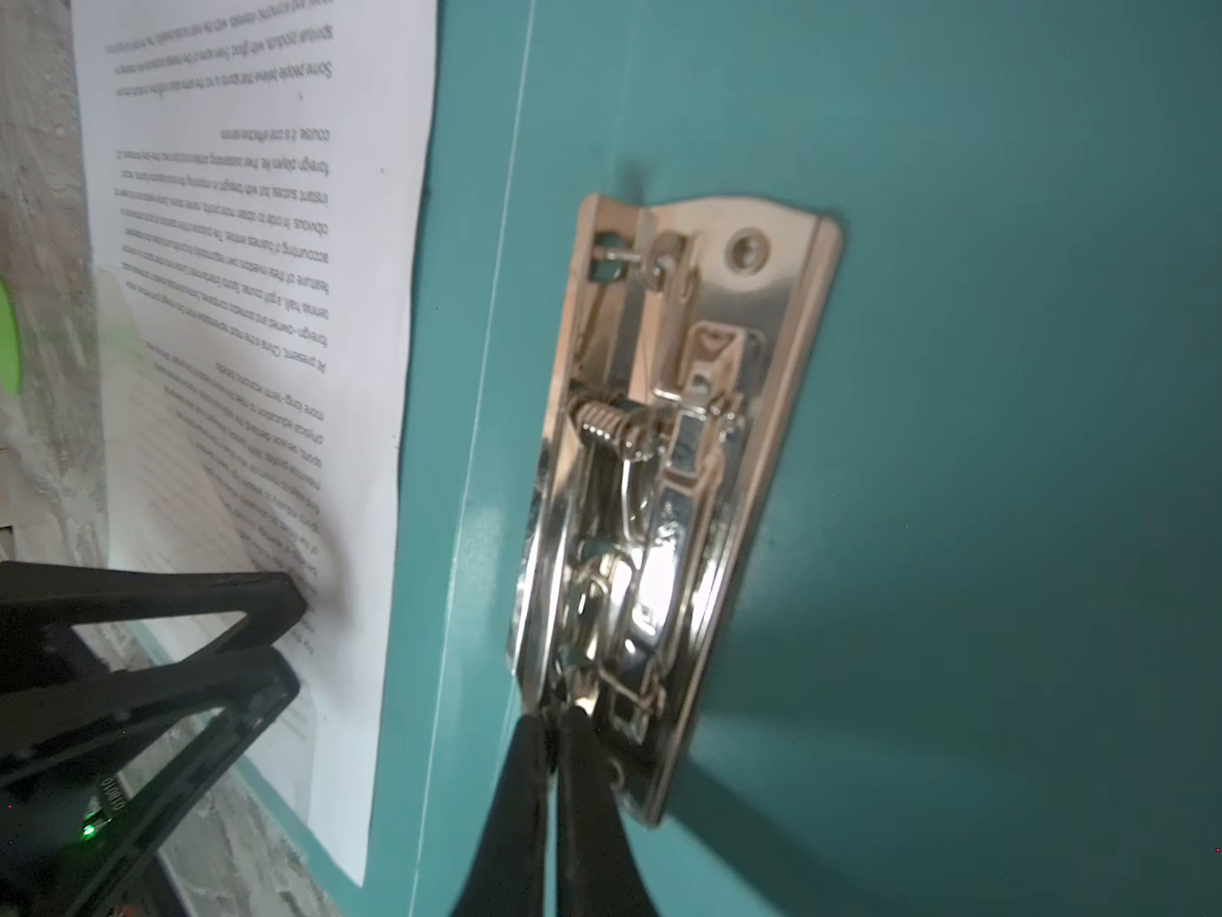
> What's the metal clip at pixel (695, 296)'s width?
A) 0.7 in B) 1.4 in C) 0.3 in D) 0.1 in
B) 1.4 in
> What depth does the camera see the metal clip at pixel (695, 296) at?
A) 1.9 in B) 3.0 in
B) 3.0 in
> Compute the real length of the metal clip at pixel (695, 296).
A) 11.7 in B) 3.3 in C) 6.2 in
B) 3.3 in
